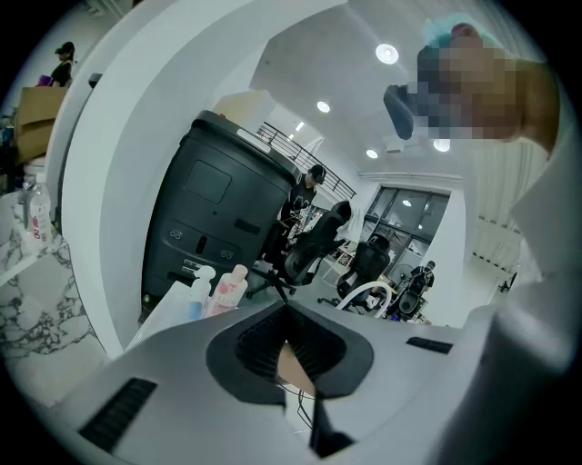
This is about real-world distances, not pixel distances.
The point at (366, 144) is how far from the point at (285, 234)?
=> 569 centimetres.
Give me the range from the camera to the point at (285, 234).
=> 132 centimetres.
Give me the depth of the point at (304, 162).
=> 536 centimetres.
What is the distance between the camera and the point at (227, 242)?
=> 56 centimetres.
